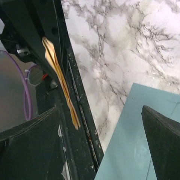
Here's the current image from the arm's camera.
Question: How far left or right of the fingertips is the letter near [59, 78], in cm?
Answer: Should be 5.2 cm left.

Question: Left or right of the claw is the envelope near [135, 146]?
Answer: Hmm, right.

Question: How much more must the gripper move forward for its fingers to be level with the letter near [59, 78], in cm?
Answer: Still 5.0 cm.

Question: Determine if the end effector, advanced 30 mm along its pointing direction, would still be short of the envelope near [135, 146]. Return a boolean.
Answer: False

